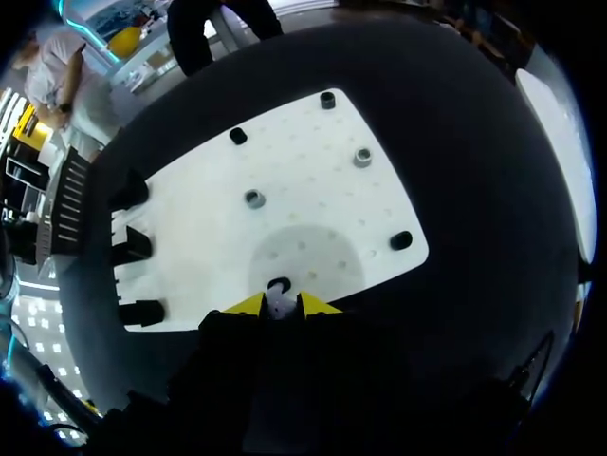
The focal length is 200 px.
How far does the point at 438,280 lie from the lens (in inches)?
3.99

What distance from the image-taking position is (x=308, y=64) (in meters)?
0.168

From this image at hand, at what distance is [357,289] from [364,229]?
1.42 inches

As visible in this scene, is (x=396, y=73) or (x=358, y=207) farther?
(x=396, y=73)

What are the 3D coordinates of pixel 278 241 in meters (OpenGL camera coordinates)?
(-0.009, -0.012, -0.127)

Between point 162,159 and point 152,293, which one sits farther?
point 162,159

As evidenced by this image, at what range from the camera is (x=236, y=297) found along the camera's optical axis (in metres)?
0.126

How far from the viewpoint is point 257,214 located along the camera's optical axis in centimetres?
13.5

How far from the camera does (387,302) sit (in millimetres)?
107

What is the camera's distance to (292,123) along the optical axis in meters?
0.145

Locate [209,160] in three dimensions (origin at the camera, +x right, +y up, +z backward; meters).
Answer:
(-0.071, 0.053, -0.157)

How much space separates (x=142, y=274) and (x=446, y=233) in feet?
0.842

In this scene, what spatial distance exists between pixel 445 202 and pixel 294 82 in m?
0.171

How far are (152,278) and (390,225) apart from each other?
19.8 cm

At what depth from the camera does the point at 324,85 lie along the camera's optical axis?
155 millimetres

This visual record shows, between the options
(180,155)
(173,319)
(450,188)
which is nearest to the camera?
(450,188)

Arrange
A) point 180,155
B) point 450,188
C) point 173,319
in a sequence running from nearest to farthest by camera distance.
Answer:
point 450,188 → point 173,319 → point 180,155

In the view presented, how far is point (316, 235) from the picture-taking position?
12.2cm

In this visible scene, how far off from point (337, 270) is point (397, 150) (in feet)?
0.317

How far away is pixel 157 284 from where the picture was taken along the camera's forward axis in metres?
0.144

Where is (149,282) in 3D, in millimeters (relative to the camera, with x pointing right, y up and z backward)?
(-133, -56, -147)

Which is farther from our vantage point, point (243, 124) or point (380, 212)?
point (243, 124)
